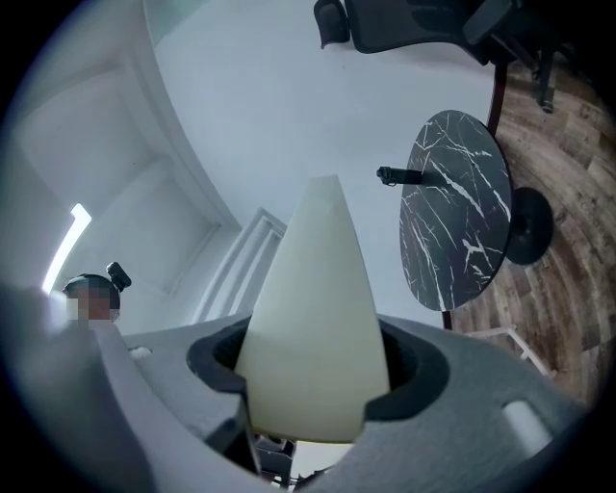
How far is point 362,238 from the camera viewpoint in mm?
1619

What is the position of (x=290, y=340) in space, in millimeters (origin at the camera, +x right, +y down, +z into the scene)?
(-13, 59, 80)

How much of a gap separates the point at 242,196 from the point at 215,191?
57.6 centimetres

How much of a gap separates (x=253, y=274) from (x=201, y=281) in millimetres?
839

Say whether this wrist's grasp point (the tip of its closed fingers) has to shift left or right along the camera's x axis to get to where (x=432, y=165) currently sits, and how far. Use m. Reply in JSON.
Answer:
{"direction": "right", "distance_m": 0.516}

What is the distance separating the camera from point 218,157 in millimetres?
1155

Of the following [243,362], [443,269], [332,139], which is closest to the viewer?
[243,362]

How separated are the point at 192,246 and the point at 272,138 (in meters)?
2.18

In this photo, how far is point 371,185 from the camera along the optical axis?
1.09 m

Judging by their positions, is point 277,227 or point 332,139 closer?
point 332,139

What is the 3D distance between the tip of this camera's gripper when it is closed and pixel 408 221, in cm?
90.6

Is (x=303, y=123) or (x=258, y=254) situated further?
(x=258, y=254)

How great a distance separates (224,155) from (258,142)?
0.41m

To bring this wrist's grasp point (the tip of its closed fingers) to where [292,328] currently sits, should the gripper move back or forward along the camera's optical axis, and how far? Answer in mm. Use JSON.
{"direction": "back", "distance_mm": 22}

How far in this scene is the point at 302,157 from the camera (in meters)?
1.05

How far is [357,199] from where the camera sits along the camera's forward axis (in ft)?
4.06

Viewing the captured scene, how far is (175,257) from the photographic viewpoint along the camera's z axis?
177.0 centimetres

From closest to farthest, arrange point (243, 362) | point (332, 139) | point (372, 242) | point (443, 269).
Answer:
point (243, 362) → point (443, 269) → point (332, 139) → point (372, 242)

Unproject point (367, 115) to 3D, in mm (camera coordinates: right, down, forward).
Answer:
(352, -814, 701)

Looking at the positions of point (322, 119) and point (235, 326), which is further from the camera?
point (322, 119)

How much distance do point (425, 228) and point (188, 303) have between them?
8.184 ft

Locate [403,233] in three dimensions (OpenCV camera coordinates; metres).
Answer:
(0.602, -0.073, 0.852)

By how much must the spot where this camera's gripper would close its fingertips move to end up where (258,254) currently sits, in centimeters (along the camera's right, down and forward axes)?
(-64.9, 7.1, 164.6)

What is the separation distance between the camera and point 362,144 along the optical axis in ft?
2.83

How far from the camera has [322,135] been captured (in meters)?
0.88

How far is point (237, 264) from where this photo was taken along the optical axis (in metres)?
1.36

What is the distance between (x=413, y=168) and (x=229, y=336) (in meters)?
0.98
